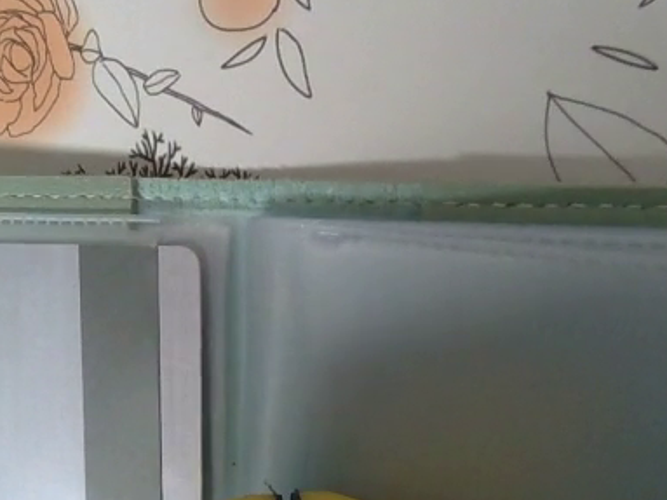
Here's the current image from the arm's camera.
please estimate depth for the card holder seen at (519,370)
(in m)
Roughly 0.091 meters.

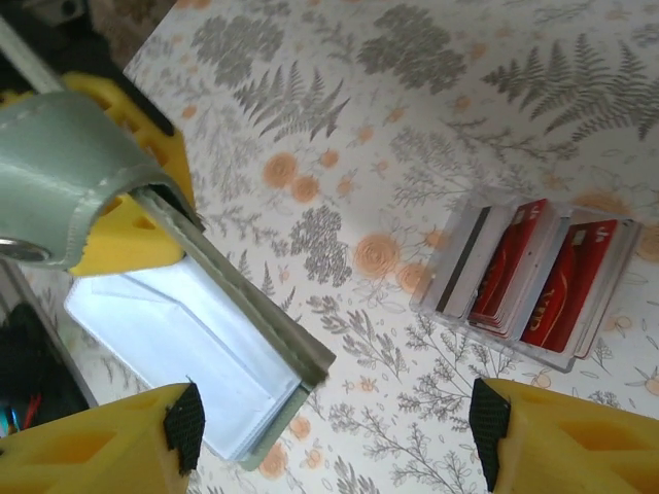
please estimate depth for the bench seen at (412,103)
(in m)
Roughly 0.393 meters.

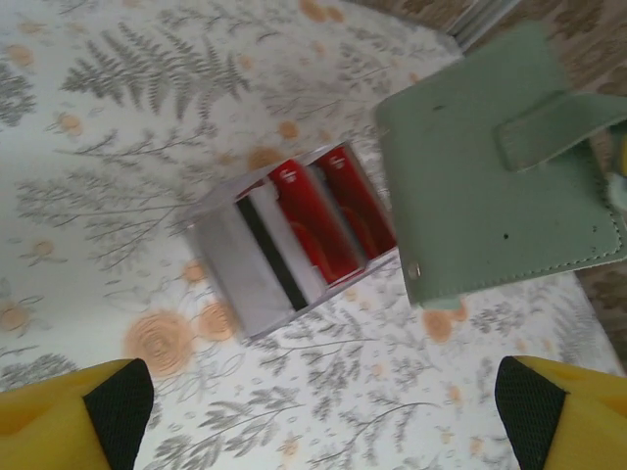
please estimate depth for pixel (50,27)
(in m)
Roughly 0.280 meters.

